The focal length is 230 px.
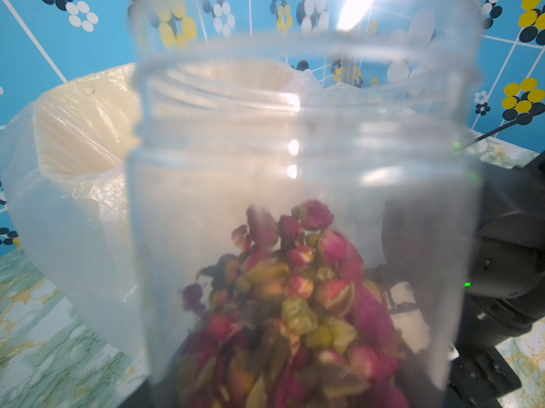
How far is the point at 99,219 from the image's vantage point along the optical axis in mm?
139

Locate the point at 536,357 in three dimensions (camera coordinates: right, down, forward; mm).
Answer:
(320, 176, 263)

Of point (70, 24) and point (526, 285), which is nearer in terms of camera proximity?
point (526, 285)

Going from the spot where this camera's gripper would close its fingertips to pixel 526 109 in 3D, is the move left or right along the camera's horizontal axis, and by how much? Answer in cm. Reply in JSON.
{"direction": "right", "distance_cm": 62.4}

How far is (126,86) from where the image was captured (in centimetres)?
27.6

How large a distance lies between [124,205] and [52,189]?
38mm

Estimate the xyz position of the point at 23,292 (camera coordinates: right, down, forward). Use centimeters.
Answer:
(-39.5, 13.1, 40.3)

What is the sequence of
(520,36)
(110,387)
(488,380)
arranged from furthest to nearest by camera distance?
1. (520,36)
2. (110,387)
3. (488,380)

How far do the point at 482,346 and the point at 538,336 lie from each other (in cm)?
22.3

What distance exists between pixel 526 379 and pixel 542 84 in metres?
0.600

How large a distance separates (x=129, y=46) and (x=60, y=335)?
0.456 m

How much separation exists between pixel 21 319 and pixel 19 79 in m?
0.343

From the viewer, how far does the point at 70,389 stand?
309 millimetres

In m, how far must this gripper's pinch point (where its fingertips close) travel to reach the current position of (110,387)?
0.333

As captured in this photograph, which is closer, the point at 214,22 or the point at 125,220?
the point at 125,220

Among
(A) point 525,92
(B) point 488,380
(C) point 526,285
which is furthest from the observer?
(A) point 525,92

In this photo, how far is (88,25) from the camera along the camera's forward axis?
0.389m

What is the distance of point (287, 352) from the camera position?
0.075m

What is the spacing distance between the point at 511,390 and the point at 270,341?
0.232 meters

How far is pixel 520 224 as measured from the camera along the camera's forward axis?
0.322 ft

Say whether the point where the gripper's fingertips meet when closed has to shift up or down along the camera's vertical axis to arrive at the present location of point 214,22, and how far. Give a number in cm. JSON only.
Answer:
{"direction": "up", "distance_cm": 42.0}

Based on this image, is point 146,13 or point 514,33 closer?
point 146,13

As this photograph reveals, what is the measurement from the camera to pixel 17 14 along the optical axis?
1.128 feet

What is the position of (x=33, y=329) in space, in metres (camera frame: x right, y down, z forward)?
(-0.338, 0.167, 0.362)

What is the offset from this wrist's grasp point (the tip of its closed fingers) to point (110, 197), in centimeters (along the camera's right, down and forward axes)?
(-9.9, -4.9, 4.0)

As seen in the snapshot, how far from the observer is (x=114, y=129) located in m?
0.276

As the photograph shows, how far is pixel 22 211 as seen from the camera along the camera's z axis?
153mm
